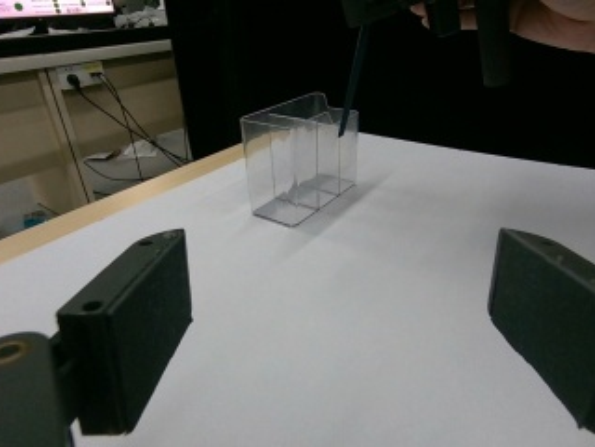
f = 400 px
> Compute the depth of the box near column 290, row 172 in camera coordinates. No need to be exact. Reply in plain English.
Its depth is about 38 cm.
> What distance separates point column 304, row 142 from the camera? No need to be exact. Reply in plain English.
It's 37 cm away.
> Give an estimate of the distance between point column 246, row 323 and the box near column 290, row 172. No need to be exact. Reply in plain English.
16 cm or so.
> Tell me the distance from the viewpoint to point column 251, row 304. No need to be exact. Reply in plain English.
It's roughly 30 cm from the lens.
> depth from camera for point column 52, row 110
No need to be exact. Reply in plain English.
The camera is 148 cm from point column 52, row 110.
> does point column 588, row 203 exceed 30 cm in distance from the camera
Yes.
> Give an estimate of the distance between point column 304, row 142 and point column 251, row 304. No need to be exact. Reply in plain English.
Looks like 16 cm.
